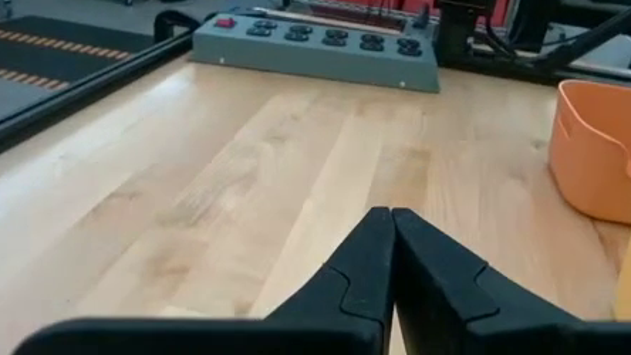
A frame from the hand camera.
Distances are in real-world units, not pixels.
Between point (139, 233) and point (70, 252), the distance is 43 mm.
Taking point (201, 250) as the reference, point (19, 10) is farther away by 3485 mm.
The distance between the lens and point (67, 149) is 422 mm.
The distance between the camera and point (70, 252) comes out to 315 mm.
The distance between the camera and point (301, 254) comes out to 327 mm.
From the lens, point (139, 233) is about 334 mm away.
